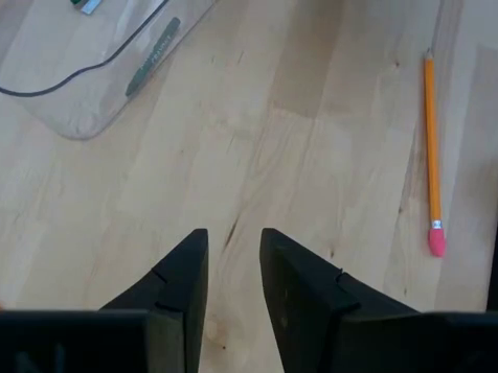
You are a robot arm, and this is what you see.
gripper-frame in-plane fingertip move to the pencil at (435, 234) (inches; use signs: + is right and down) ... [7.5, 3.1]
